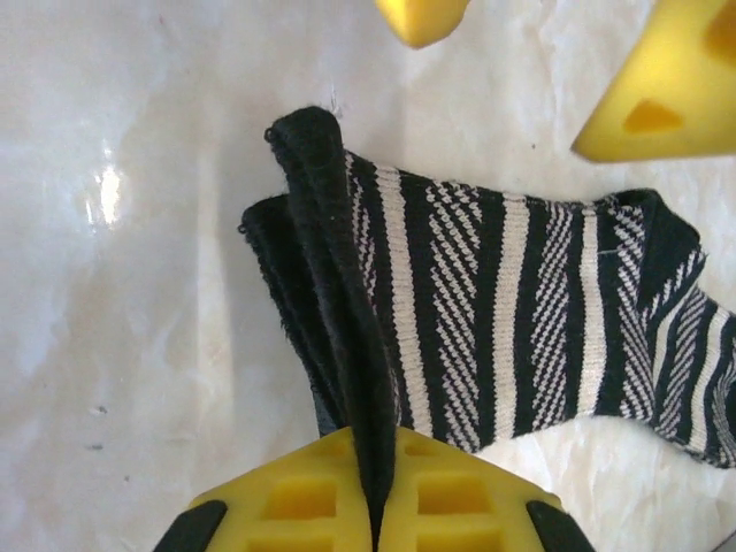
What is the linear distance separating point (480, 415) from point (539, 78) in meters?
0.13

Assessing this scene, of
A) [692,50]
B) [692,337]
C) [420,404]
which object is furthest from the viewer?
[692,337]

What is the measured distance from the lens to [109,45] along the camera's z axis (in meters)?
0.10

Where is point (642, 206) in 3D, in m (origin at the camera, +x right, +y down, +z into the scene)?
(0.110, -0.030, 0.179)

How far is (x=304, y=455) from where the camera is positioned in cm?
7.7

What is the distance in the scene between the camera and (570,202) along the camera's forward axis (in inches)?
7.00

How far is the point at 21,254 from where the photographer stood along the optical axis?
0.288ft

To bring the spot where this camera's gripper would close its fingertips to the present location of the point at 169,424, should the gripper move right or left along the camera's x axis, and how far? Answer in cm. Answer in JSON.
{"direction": "left", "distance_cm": 4.6}

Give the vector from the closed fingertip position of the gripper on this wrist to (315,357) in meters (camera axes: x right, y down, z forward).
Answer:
(-0.014, -0.016, 0.020)

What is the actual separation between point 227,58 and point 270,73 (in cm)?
1.1

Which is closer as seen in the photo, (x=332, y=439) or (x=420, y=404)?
(x=332, y=439)

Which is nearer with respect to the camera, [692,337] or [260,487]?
[260,487]

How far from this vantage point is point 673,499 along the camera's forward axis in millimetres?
236

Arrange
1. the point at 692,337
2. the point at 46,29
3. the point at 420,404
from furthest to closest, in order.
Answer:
the point at 692,337
the point at 420,404
the point at 46,29

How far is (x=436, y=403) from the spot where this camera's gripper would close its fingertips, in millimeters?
44

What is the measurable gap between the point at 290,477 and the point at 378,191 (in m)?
0.08

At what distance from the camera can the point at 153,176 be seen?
0.329 feet

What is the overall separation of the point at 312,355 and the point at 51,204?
0.214ft

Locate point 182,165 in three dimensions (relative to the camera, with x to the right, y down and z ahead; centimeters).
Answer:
(-4.3, -2.7, 10.3)

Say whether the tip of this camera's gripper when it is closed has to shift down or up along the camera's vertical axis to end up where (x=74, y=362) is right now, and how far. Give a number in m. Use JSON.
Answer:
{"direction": "up", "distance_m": 0.018}

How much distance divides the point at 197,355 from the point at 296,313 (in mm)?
25

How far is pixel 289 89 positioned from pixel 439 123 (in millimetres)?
52

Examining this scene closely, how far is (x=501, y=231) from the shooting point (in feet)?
0.47

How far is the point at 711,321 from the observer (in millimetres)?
227

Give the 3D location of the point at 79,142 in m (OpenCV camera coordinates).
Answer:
(-0.060, -0.029, 0.093)

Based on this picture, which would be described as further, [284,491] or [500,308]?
[500,308]

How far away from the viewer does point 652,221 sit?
7.24 inches
